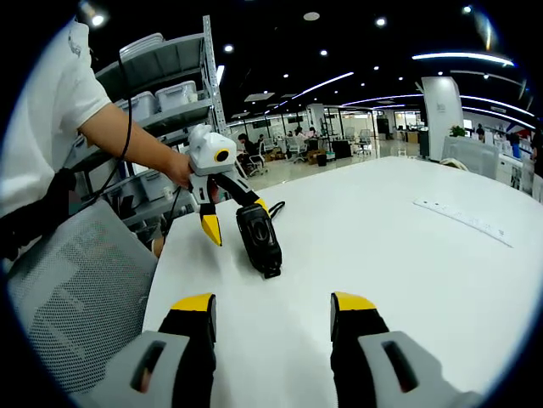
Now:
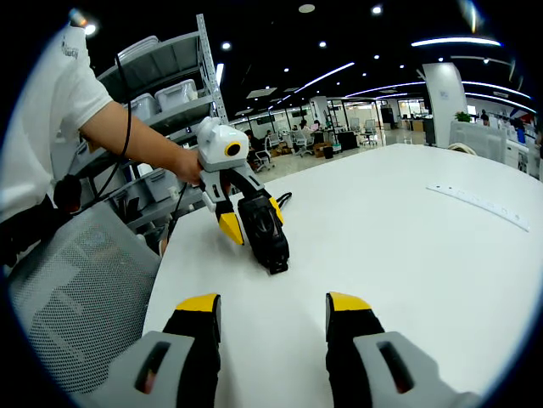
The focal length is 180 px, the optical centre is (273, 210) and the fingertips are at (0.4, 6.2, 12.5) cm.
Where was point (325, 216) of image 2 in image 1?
[316, 226]
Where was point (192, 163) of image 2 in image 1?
[183, 167]
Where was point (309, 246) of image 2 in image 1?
[300, 254]
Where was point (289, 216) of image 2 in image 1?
[282, 224]
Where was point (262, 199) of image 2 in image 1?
[260, 210]
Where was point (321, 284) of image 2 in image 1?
[312, 289]
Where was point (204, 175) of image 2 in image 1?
[193, 178]
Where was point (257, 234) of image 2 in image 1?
[254, 241]
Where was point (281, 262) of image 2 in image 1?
[275, 267]
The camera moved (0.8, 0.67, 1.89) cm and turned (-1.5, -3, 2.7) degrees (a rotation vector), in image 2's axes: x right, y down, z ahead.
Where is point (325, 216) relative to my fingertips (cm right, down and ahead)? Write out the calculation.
Match in image 1: (316, 226)
Lens distortion: small
With the camera's turn undone = (316, 226) rotated by (1.5, 3, -2.7) degrees = (327, 219)
Disparity in y = 219 - 216 = 3 px, too small to triangulate
Estimated depth ≈ 31.5 cm
Right of the camera ≈ 9.3 cm
Down from the camera ≈ 1.1 cm
Offset = (right, down, depth) - fingertips = (9.3, 1.1, 31.5) - (0.4, 6.2, 12.5) = (8.9, -5.1, 19.0) cm
Between the fingers? no
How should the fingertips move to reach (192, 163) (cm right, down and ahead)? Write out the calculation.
Match in image 1: (183, 167)
Lens distortion: too large to triangulate
Estimated depth ≈ 28.8 cm
Right of the camera ≈ -14.5 cm
Down from the camera ≈ -8.2 cm
Offset = (right, down, depth) - fingertips = (-14.5, -8.2, 28.8) - (0.4, 6.2, 12.5) = (-14.9, -14.4, 16.3) cm
Between the fingers? no
